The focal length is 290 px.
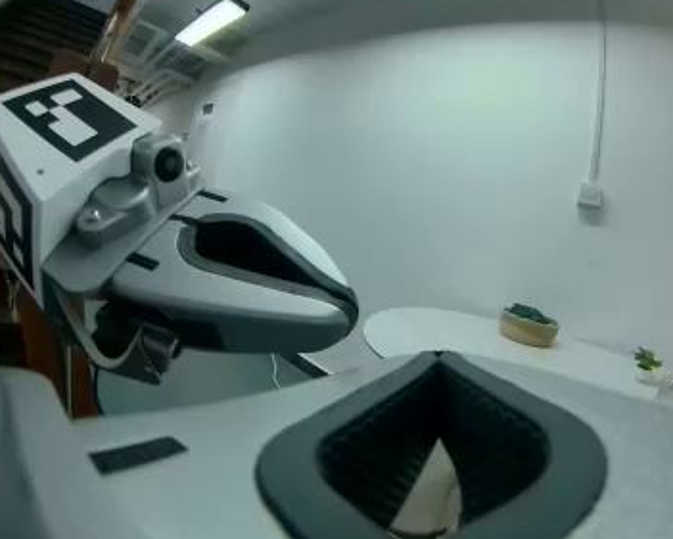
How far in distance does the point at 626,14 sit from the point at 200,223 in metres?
1.726

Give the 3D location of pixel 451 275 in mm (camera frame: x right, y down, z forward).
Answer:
(512, 38, 1246)

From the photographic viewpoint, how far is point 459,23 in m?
1.110

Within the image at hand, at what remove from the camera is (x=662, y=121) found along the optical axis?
53.8 centimetres

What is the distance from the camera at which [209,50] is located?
2820 millimetres

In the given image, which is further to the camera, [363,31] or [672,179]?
[363,31]

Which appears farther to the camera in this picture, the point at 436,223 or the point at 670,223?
the point at 436,223

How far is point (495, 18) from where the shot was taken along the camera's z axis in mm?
967

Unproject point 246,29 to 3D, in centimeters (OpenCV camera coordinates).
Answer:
(-114.6, -240.5, 252.6)

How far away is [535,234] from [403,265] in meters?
0.654

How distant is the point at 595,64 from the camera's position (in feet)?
2.241

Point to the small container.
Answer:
(670, 388)

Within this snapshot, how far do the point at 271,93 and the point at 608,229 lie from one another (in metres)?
2.575

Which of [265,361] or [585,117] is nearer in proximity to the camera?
[585,117]

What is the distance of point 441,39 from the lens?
1.187 metres

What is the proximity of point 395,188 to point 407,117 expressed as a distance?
39.5 cm

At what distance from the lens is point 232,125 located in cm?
265.6

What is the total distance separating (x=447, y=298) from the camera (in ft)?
4.154
